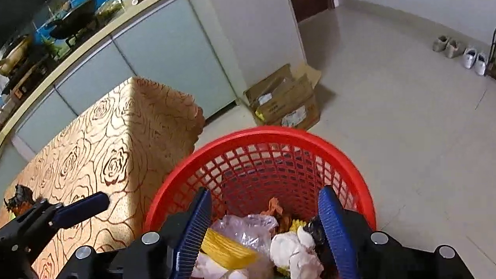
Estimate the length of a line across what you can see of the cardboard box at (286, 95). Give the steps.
Actual size: about 30.1 cm
Opposite edges: (245, 94), (315, 97)
Size in the image = sqrt((315 - 245)^2 + (97 - 94)^2) = 70 px
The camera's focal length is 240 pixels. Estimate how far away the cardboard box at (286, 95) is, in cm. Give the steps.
Depth = focal length * actual size / size in the image = 240 * 30.1 / 70 = 103.2 cm
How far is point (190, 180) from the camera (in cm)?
24.4
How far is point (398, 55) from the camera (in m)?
1.287
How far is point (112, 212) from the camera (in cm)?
22.2
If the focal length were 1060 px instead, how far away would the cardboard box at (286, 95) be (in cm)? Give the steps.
Depth = focal length * actual size / size in the image = 1060 * 30.1 / 70 = 455.8 cm
